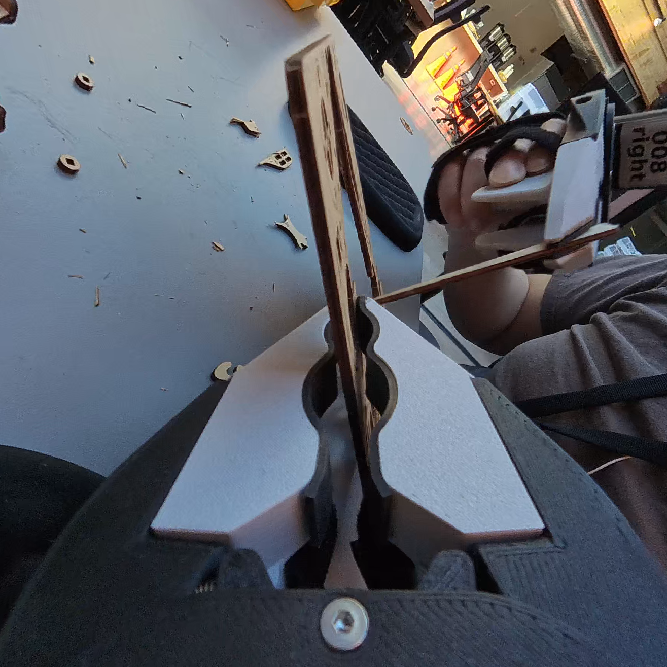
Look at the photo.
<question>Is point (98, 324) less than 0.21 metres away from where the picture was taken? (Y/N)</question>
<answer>Y</answer>
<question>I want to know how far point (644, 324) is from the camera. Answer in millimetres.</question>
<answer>306 millimetres.</answer>
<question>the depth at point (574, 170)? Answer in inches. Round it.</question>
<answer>It's roughly 7 inches from the lens.</answer>
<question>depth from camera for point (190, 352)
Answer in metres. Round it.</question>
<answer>The camera is 0.18 metres from point (190, 352).</answer>
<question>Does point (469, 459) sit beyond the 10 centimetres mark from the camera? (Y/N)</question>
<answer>N</answer>
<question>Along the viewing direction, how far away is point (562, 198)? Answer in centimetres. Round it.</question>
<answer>Close to 17 centimetres.</answer>
